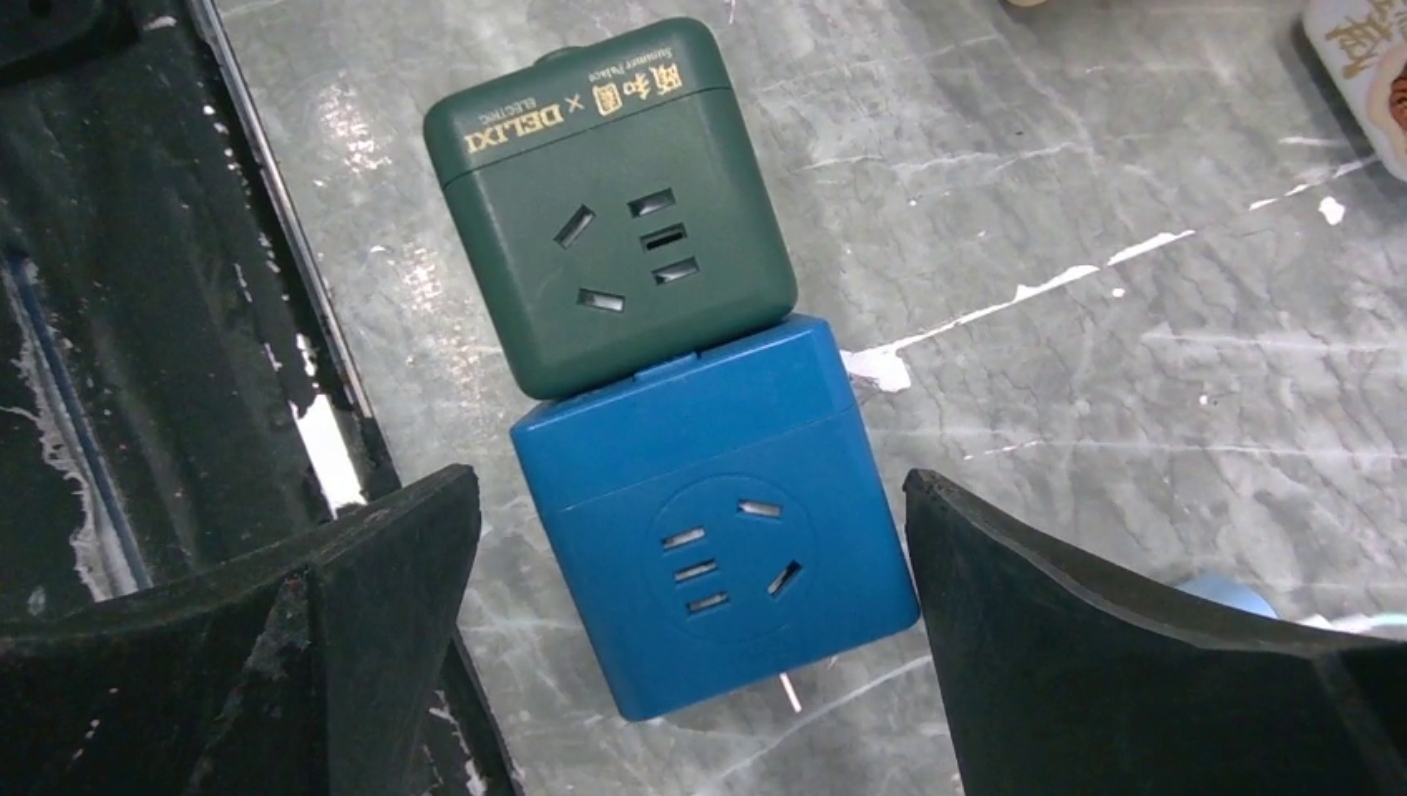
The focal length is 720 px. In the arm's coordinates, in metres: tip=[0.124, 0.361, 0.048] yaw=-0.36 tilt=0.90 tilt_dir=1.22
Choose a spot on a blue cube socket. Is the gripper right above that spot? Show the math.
Blue cube socket: at (701, 471)
Where the gripper would land: (688, 484)
Offset right in the picture ≈ 0.003 m
Offset up in the picture ≈ 0.006 m
Picture right, in the arm's axes = (cos(yaw), sin(yaw)) = (cos(-0.36), sin(-0.36)) = (0.936, -0.352)
Picture up, in the arm's axes = (-sin(yaw), cos(yaw)) = (0.352, 0.936)
Move = offset right × picture right + offset up × picture up = 0.003 × (0.936, -0.352) + 0.006 × (0.352, 0.936) = (0.005, 0.005) m
Goal = tip + move = (0.124, 0.361) + (0.005, 0.005) = (0.129, 0.366) m
Length of the move = √(0.005² + 0.005²) = 0.007 m
Lined up (within 0.02 m)? 0.007 < 0.02, so yes
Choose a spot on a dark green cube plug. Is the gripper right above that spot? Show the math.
Dark green cube plug: at (593, 158)
Where the gripper would land: (688, 484)
Offset right in the picture ≈ -0.015 m
Offset up in the picture ≈ 0.060 m
Picture right, in the arm's axes = (cos(yaw), sin(yaw)) = (cos(-0.36), sin(-0.36)) = (0.936, -0.352)
Picture up, in the arm's axes = (-sin(yaw), cos(yaw)) = (0.352, 0.936)
Move = offset right × picture right + offset up × picture up = -0.015 × (0.936, -0.352) + 0.060 × (0.352, 0.936) = (0.007, 0.061) m
Goal = tip + move = (0.124, 0.361) + (0.007, 0.061) = (0.131, 0.422) m
Length of the move = √(0.007² + 0.061²) = 0.061 m
Lined up (within 0.02 m)? 0.061 ≥ 0.02, so no
